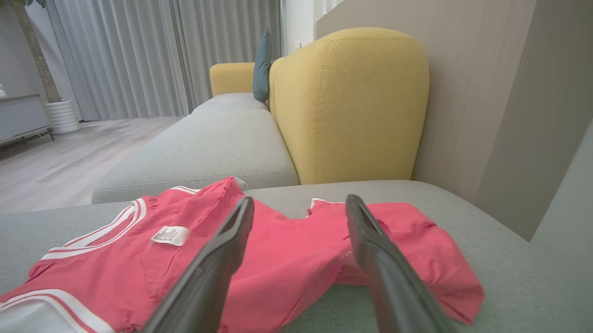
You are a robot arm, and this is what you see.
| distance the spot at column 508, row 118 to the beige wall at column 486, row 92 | 7 cm |
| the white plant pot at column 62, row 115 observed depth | 254 cm |
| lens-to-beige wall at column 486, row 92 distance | 43 cm |
